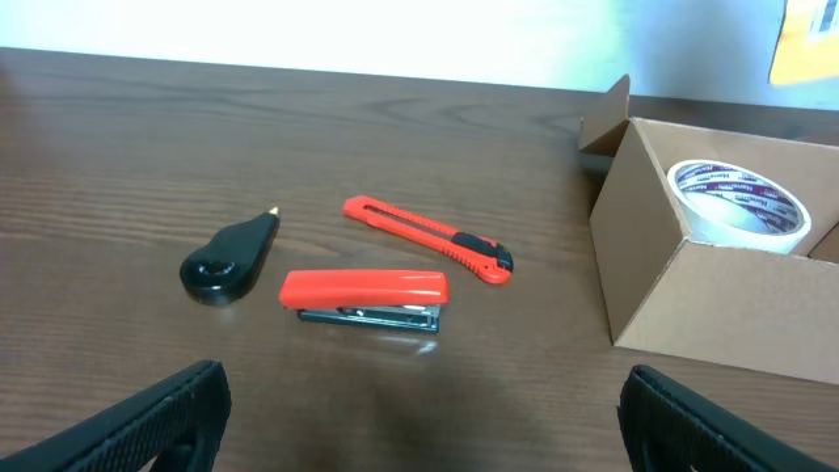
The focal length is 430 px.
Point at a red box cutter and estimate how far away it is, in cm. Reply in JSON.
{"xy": [479, 253], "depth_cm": 31.9}
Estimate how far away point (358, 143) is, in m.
0.446
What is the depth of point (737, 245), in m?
0.227
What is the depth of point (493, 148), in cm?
46.0
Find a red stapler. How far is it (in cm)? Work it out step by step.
Pixel: (383, 299)
Edges: (281, 289), (443, 302)
Span in the image = √((443 - 281)² + (302 - 289)²) = 163 px
True span ≈ 10.0 cm
Depth = focal length × true span / span in the image = 430 × 10.0 / 163 = 26.4 cm
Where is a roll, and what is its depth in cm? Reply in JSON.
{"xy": [743, 214], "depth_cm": 28.4}
